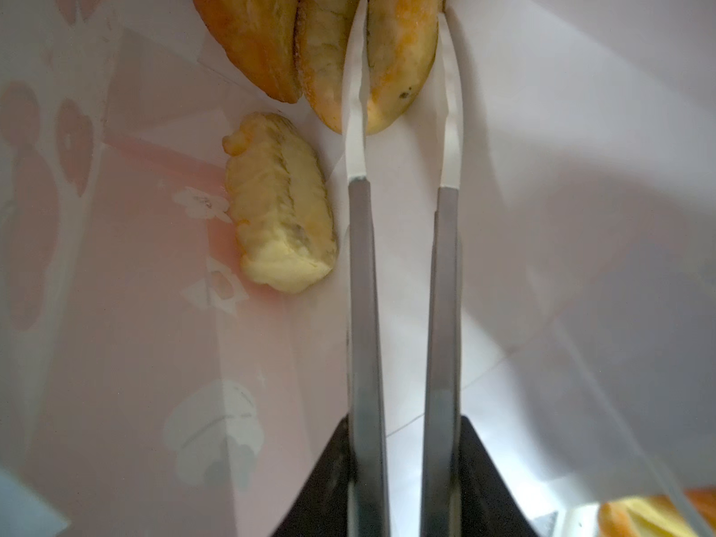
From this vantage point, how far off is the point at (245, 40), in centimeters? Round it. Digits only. 14
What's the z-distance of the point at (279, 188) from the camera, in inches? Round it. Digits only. 7
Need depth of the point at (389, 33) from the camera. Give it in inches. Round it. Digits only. 5
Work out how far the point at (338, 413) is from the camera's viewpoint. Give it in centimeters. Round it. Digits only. 18
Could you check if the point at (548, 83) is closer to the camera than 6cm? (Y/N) N
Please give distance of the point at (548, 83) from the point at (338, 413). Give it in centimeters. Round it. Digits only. 18
